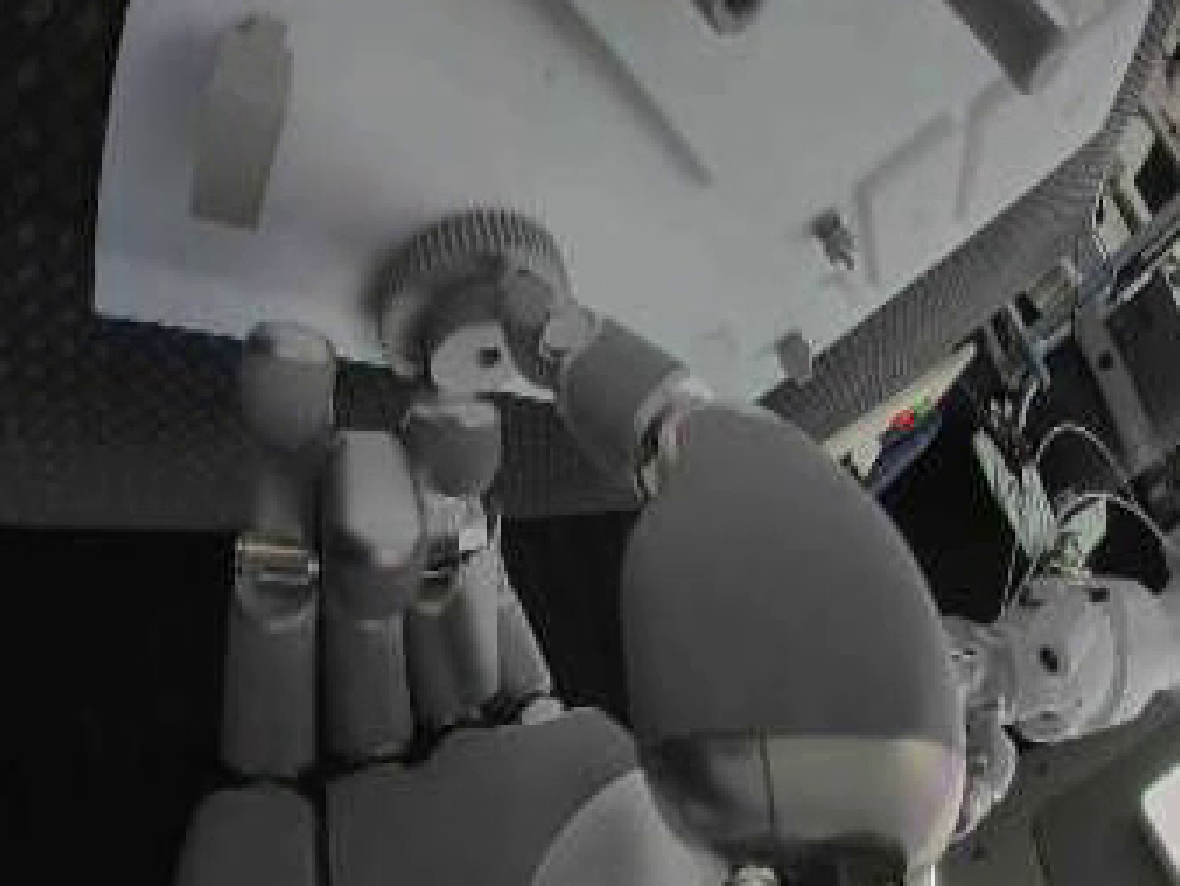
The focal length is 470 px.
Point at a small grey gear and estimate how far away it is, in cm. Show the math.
Pixel: (470, 250)
Opposite edges: (380, 326), (547, 231)
Size in pixels = sqrt((547 - 380)**2 + (326 - 231)**2) = 192 px
Physical size ~ 5.2 cm
Distance from the camera = focal length * physical size / size in pixels = 470 * 5.2 / 192 = 12.7 cm
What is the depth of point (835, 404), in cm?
51.4
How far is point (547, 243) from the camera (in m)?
0.13
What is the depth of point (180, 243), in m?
0.09
